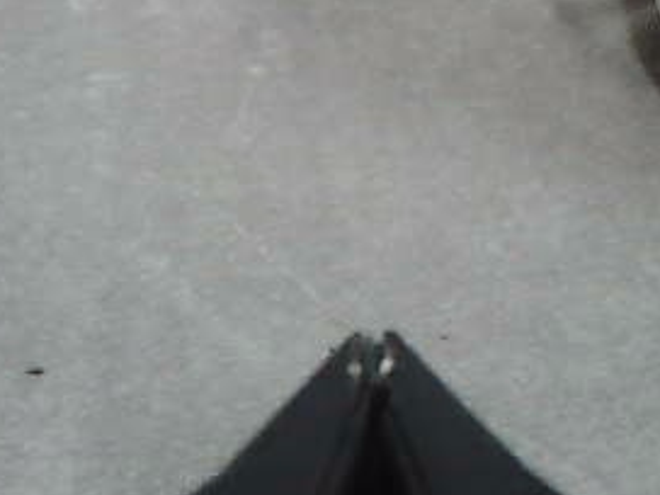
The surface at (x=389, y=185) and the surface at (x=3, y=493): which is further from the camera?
The surface at (x=389, y=185)
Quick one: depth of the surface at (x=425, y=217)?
32.6 cm
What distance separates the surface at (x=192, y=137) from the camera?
35.9 cm
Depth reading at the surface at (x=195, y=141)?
35.6 cm
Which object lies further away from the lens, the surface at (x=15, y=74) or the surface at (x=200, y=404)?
The surface at (x=15, y=74)
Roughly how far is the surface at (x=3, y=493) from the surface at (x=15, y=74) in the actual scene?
18.0 cm
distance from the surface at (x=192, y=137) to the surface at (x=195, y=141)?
0.3 cm
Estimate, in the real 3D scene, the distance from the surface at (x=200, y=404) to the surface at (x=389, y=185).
9.9 cm
